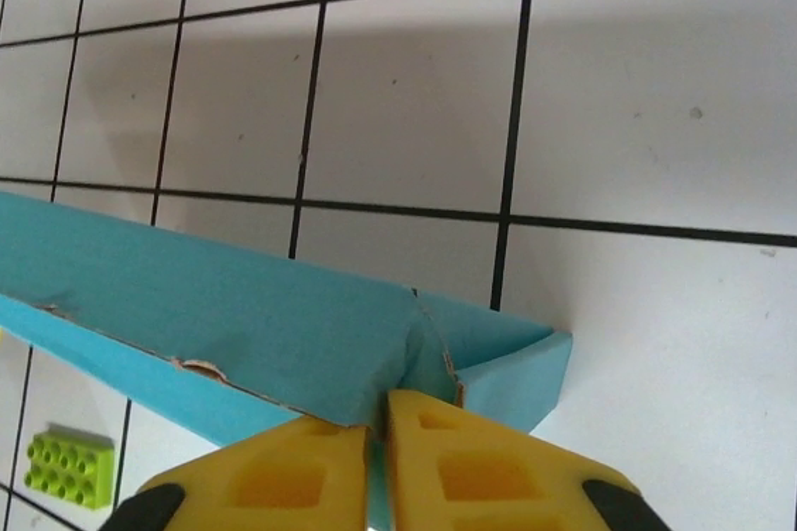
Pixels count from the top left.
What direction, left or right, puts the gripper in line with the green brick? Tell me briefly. Easy: left.
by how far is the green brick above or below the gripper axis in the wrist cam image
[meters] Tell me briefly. Go 0.19 m down.
